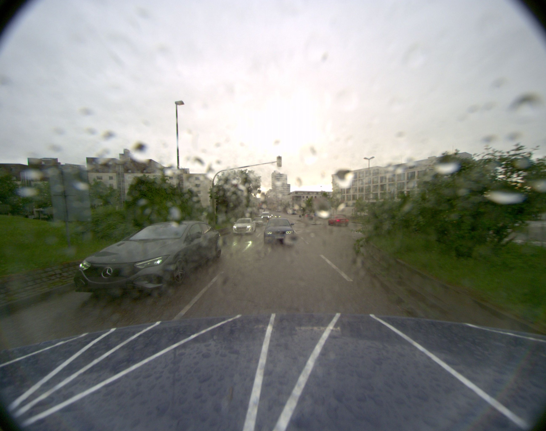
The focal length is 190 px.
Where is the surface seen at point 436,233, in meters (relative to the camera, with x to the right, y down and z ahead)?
(3.33, 0.32, 3.92)

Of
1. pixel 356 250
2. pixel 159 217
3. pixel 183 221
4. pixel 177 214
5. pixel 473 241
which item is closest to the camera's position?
pixel 473 241

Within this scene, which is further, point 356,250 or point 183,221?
point 183,221

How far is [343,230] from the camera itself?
62.2 ft

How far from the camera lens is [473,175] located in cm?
361

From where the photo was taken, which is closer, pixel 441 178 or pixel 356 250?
pixel 441 178

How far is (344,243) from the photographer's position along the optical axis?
36.0 ft

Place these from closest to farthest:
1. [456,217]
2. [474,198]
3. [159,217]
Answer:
[456,217]
[474,198]
[159,217]

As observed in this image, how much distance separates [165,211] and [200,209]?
8.58 metres

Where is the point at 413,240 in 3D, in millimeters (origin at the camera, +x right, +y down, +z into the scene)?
(4315, 713, 5946)

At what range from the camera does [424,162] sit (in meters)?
70.6

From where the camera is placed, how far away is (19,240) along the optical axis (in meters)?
7.29

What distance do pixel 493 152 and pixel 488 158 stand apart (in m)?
0.12

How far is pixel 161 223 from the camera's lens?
10.5m

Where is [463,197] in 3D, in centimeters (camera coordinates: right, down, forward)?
(333, -35, 338)

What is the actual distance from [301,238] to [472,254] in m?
10.1

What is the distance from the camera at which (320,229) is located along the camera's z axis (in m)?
20.7

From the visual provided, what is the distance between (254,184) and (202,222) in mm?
17804

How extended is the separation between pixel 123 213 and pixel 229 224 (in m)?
14.5

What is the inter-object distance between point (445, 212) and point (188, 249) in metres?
5.84

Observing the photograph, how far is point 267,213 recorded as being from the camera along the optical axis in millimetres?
51192

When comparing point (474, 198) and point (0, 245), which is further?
point (0, 245)

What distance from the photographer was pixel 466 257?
3.87 meters
